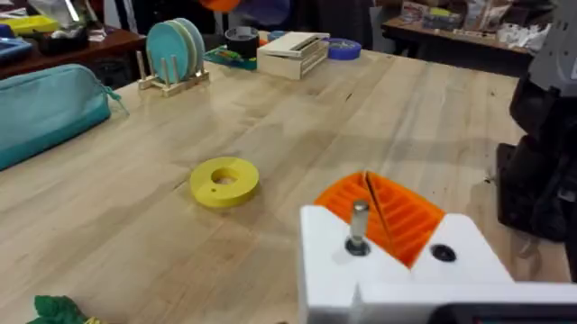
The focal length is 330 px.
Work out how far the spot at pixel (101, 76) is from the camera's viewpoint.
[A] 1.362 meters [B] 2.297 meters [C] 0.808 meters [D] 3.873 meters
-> A
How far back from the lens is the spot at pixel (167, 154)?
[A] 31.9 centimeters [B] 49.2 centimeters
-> B
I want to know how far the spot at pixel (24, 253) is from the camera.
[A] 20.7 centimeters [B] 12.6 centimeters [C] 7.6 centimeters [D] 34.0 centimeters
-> D
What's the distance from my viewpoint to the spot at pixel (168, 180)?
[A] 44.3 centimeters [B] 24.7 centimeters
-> A
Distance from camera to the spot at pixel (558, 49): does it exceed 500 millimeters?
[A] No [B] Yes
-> A
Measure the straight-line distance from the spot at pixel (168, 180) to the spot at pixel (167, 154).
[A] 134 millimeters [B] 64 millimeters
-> B
